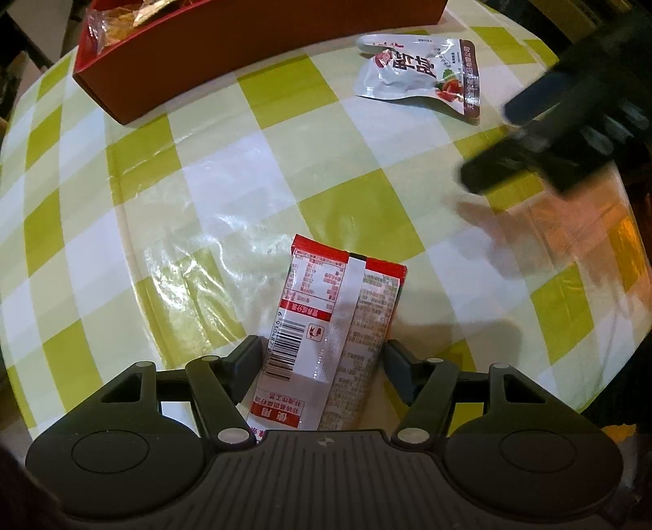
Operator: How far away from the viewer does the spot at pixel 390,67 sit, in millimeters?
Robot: 163
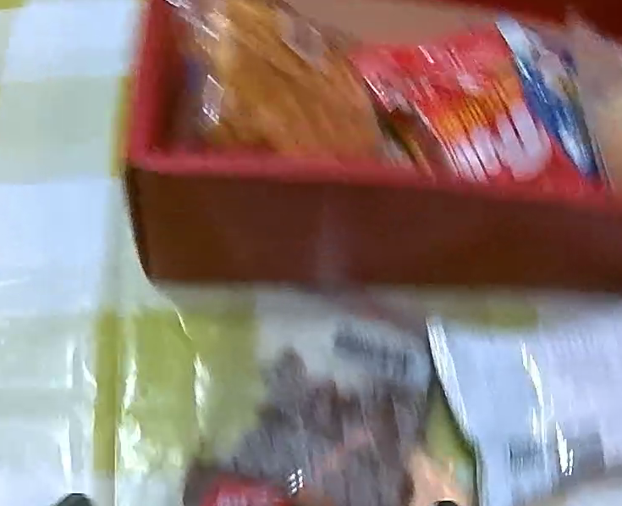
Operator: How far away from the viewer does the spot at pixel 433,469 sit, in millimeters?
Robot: 198
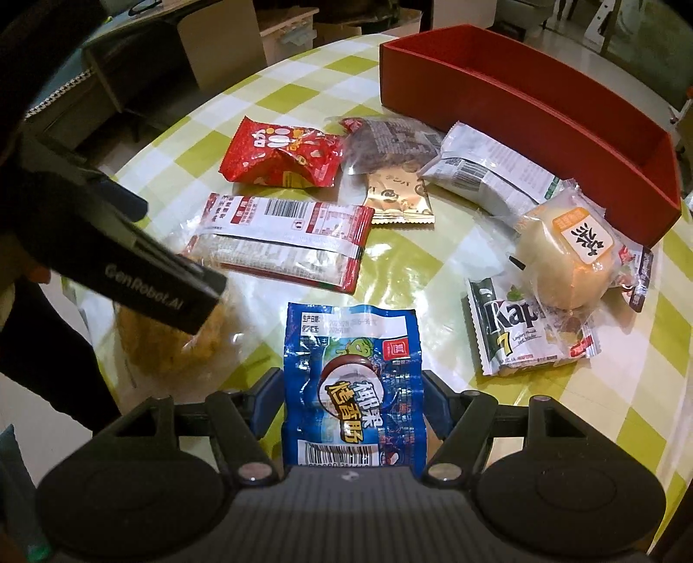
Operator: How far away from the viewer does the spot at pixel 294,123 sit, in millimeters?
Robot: 278
